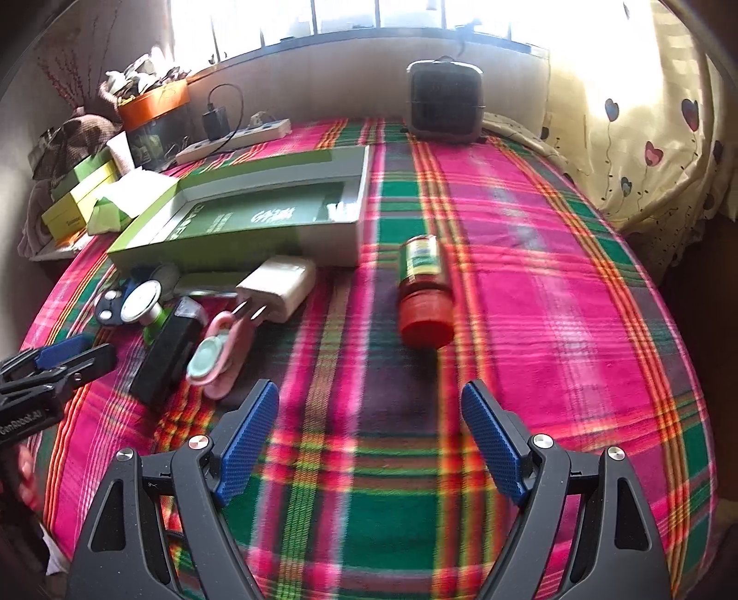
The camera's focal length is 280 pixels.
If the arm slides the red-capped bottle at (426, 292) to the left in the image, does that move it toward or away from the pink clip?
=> toward
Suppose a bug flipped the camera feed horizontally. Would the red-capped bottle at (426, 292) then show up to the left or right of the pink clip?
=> left
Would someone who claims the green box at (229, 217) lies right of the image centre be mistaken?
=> yes
